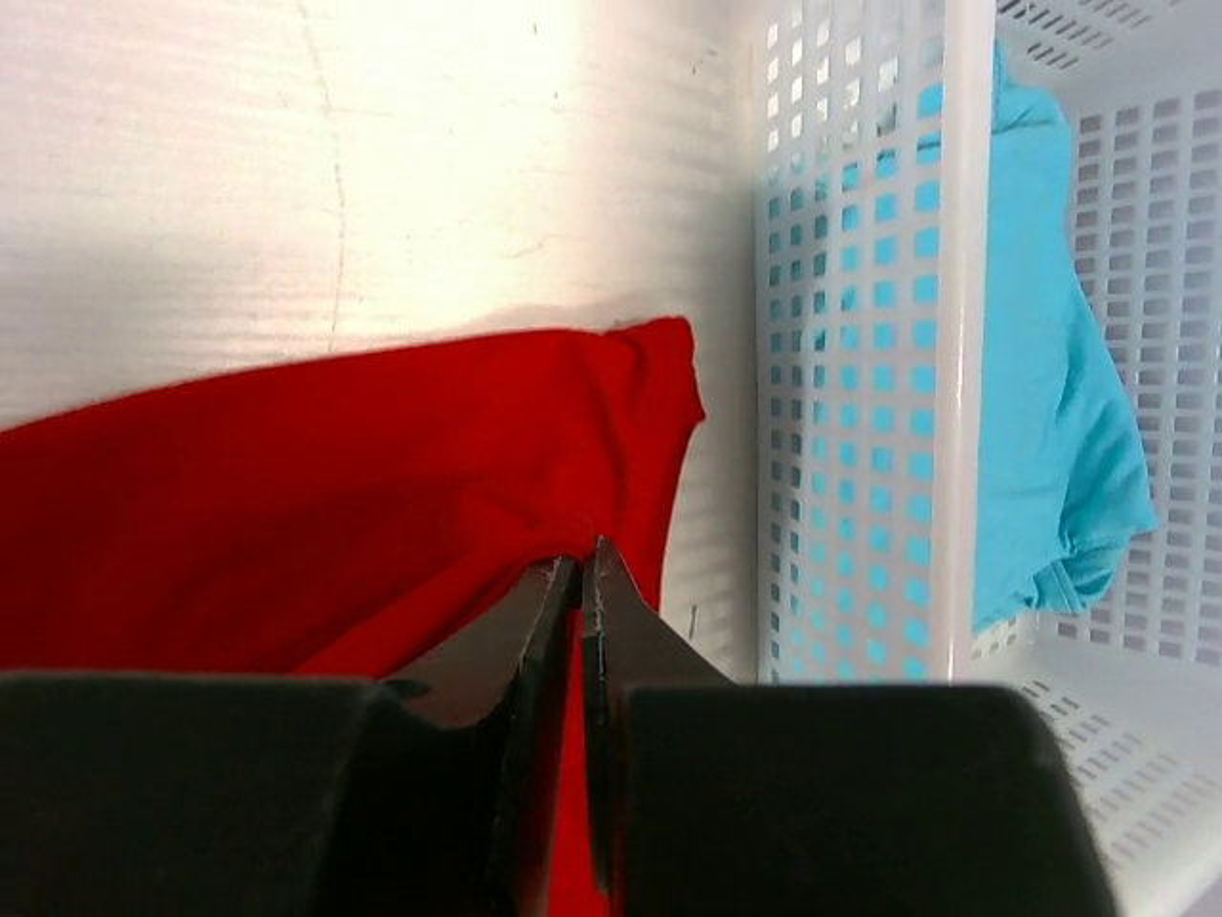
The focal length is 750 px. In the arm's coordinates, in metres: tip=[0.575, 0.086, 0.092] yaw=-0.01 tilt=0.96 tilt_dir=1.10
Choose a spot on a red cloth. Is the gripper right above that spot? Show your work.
Red cloth: at (316, 516)
Where the gripper would land: (469, 518)
Offset right in the image ≈ -0.038 m
Offset up in the image ≈ 0.003 m
Image right, in the arm's axes = (cos(yaw), sin(yaw)) = (cos(-0.01), sin(-0.01)) = (1.000, -0.010)
Image up, in the arm's axes = (-sin(yaw), cos(yaw)) = (0.010, 1.000)
Move = offset right × image right + offset up × image up = -0.038 × (1.000, -0.010) + 0.003 × (0.010, 1.000) = (-0.038, 0.003) m
Target = tip + move = (0.575, 0.086) + (-0.038, 0.003) = (0.537, 0.089) m
Distance to move = √((-0.038)² + 0.003²) = 0.038 m
Lined up (within 0.02 m)? 0.038 ≥ 0.02, so no
